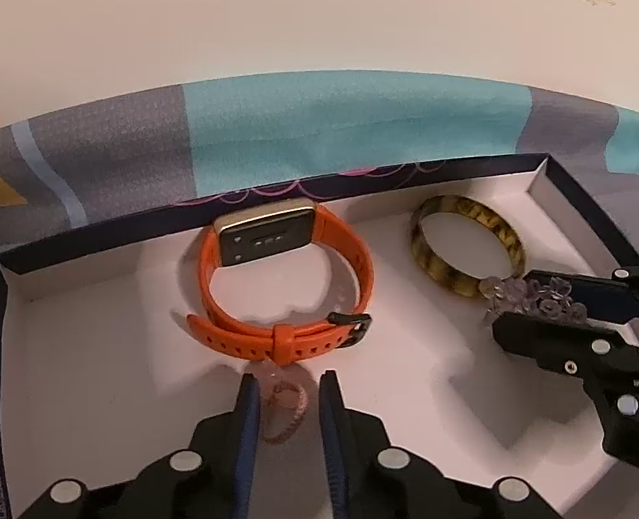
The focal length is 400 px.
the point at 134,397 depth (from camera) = 12 cm
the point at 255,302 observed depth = 15 cm
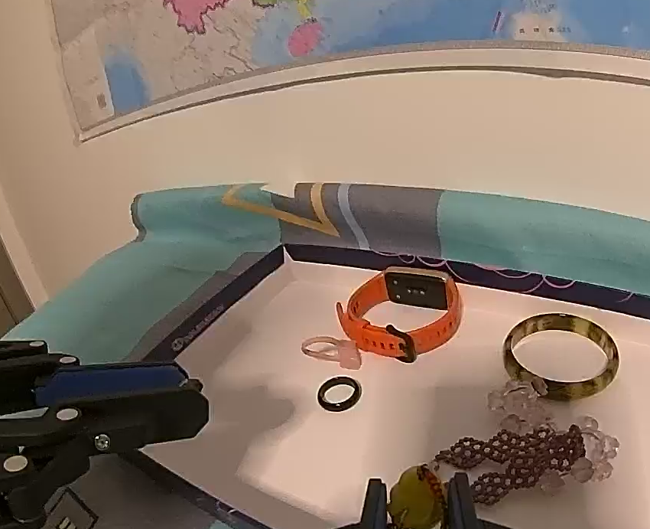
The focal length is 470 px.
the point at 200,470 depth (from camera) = 21 cm
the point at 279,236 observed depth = 46 cm
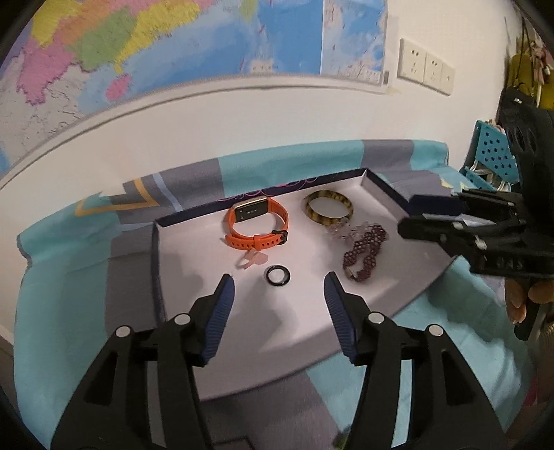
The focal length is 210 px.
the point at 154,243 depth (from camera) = 19 cm
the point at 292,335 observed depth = 16 cm
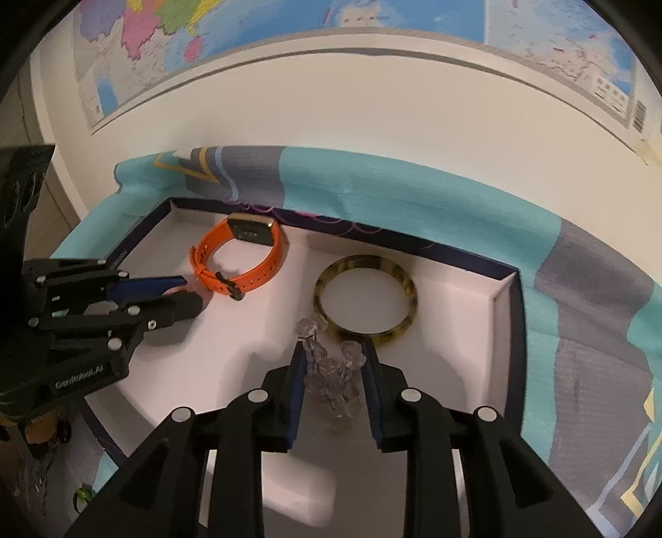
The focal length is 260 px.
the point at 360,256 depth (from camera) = 16 cm
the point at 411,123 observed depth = 16 cm
